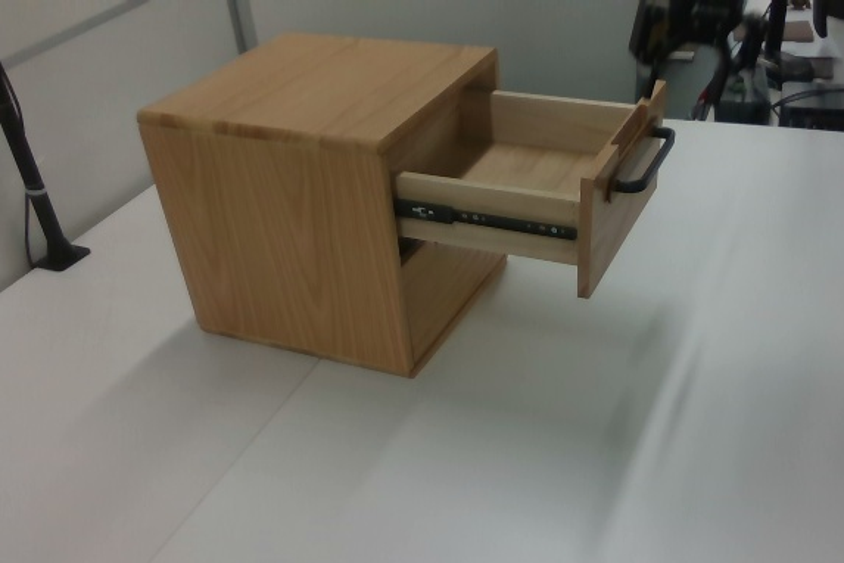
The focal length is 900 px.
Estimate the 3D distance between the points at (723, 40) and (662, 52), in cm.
6.7
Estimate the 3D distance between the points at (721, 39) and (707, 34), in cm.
1.5
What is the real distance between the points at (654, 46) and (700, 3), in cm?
6.6
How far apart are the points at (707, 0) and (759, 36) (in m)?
0.088
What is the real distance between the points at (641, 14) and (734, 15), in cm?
9.9
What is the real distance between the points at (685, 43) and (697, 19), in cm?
3.0
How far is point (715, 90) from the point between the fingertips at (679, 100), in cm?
4.0
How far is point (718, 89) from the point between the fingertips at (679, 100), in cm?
4.3
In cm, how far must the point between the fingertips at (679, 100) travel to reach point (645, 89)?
4.7
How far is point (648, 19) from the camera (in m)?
0.952
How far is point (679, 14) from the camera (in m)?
0.953
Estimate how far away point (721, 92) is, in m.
1.012
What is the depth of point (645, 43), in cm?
96.7
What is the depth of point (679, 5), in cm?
94.7
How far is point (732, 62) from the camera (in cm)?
99.1
